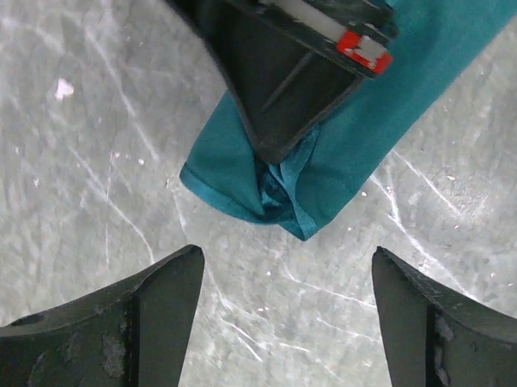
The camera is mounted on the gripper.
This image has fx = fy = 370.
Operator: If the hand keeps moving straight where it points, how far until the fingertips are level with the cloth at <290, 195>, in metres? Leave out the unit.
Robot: 0.052
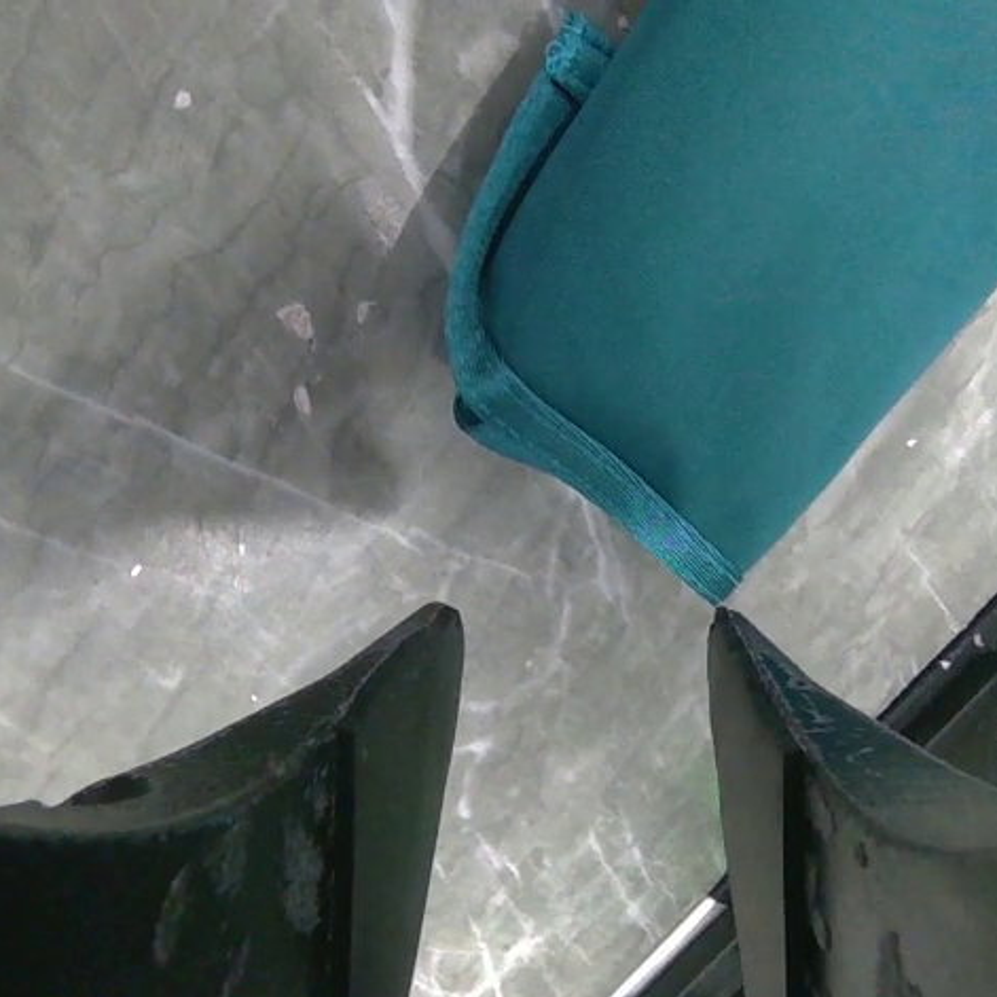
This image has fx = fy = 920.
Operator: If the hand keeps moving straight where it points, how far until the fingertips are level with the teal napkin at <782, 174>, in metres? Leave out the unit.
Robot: 0.050
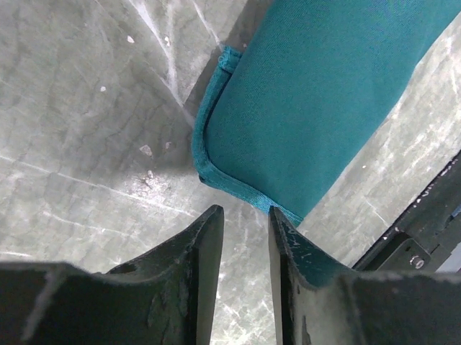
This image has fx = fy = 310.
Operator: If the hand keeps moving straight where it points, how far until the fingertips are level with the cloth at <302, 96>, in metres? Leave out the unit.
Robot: 0.042
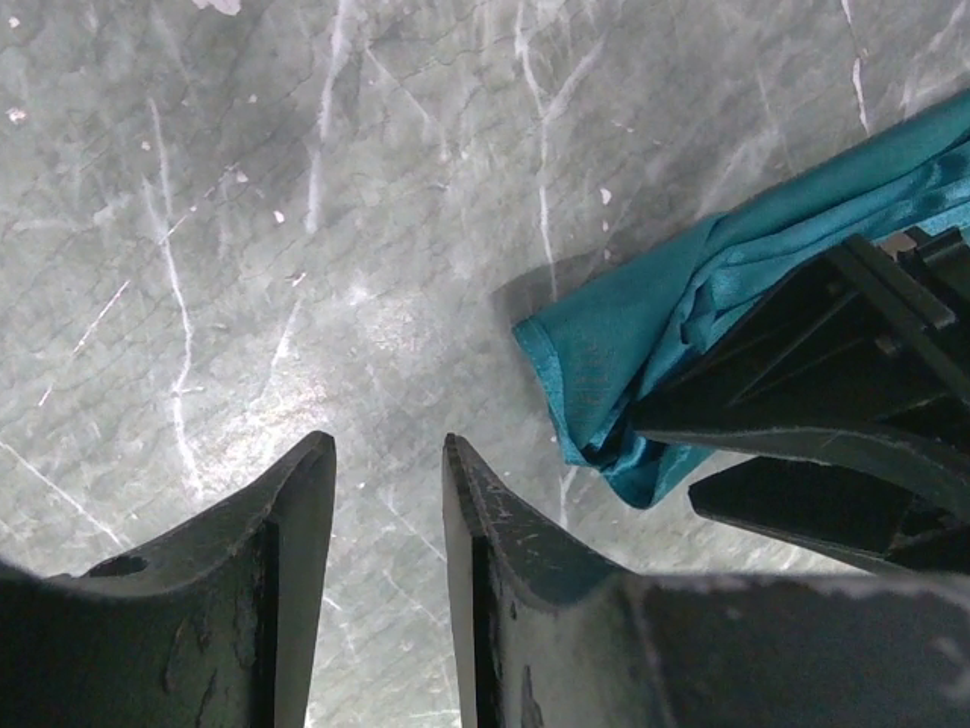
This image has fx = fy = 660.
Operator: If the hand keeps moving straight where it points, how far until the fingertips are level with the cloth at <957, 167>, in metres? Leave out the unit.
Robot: 0.129
